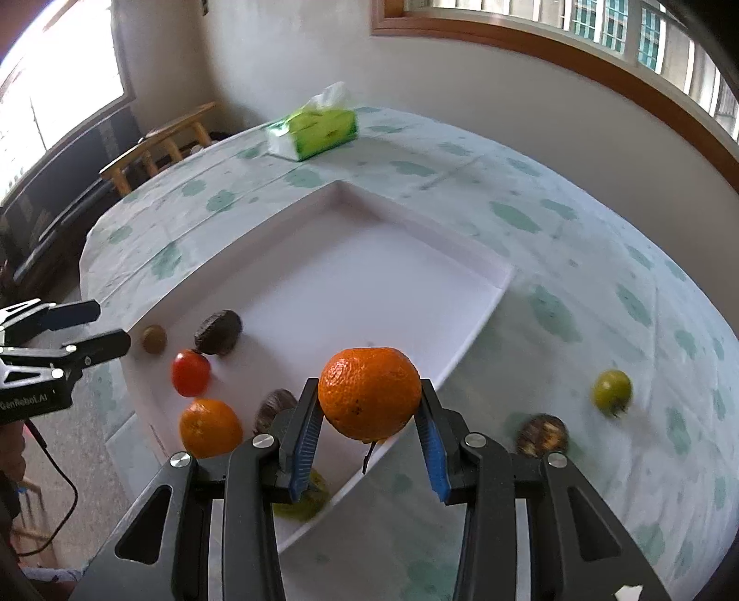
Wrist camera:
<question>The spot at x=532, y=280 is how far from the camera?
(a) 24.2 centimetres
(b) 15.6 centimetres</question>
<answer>(a) 24.2 centimetres</answer>
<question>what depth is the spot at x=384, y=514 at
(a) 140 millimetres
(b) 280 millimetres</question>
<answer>(a) 140 millimetres</answer>
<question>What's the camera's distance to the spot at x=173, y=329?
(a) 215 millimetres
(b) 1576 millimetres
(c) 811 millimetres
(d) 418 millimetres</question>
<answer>(a) 215 millimetres</answer>
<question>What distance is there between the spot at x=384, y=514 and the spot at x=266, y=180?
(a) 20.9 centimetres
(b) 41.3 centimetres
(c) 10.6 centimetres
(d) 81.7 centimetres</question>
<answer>(b) 41.3 centimetres</answer>
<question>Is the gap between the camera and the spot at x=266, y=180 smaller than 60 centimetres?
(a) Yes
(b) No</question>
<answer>(a) Yes</answer>
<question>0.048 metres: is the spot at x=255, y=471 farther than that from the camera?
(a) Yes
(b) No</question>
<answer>(a) Yes</answer>
